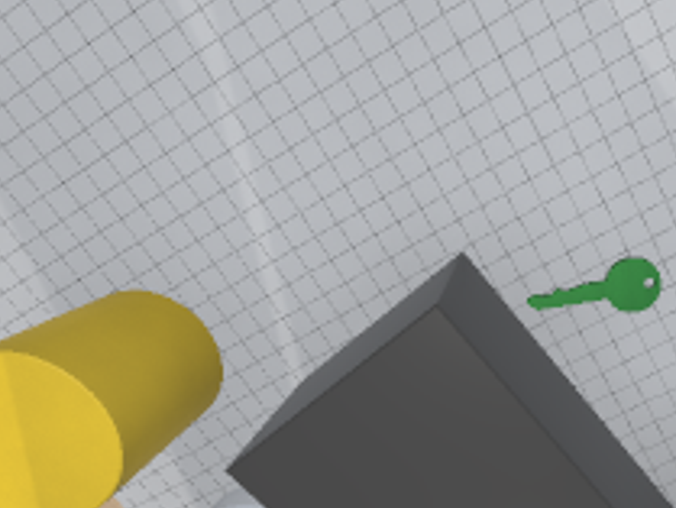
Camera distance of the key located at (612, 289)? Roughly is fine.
21 cm
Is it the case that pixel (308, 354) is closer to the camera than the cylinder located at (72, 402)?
no
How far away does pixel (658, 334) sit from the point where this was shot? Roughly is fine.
21 cm
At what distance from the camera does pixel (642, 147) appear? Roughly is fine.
20 cm
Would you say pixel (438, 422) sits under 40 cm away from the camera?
yes
